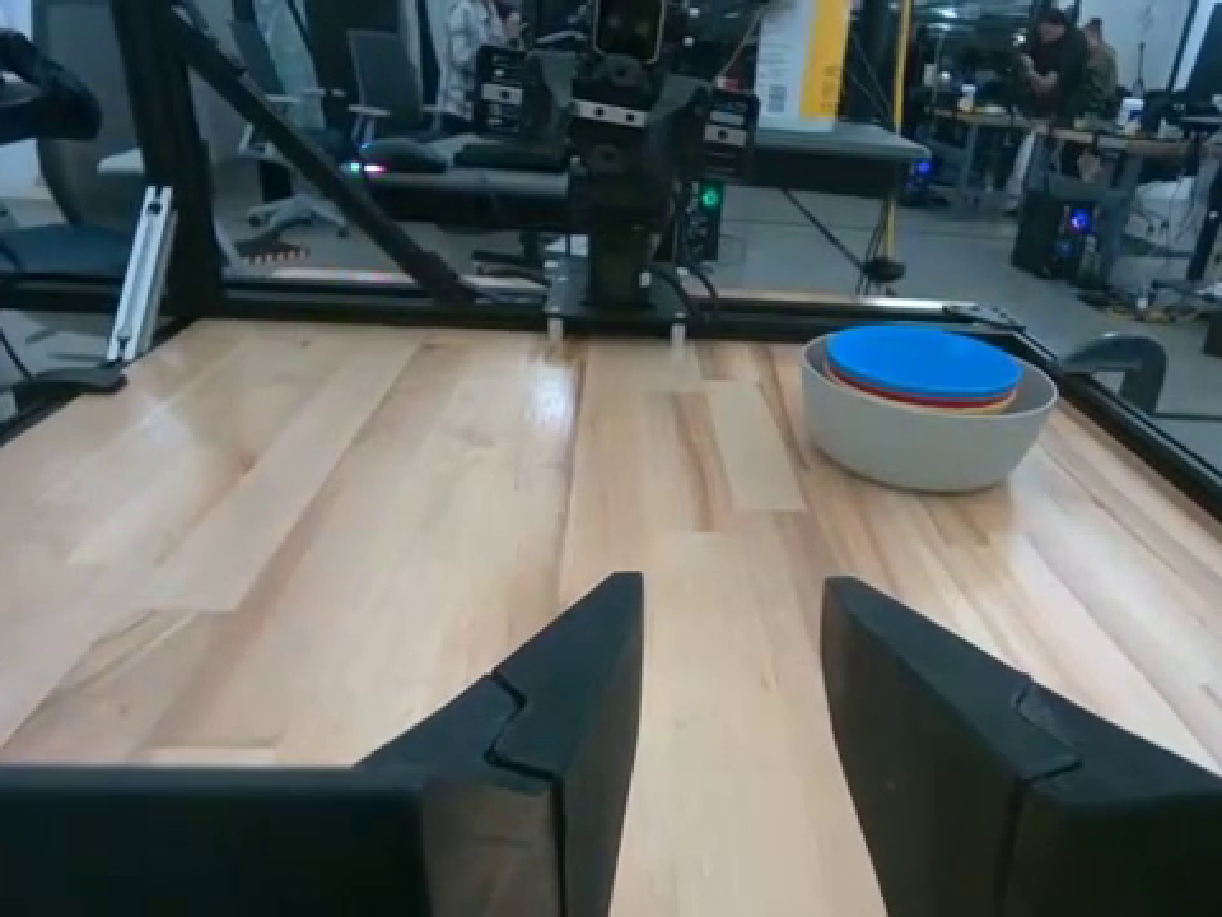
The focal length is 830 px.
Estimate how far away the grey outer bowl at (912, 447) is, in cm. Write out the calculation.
Actual size ~ 13.8 cm
Edges: (805, 408), (1038, 432)
Size in pixels = sqrt((1038 - 805)**2 + (432 - 408)**2) = 234 px
Distance from the camera = focal length * actual size / size in pixels = 830 * 13.8 / 234 = 48.9 cm
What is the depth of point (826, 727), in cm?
32.2
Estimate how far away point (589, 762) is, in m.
0.068
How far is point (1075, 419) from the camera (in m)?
0.628
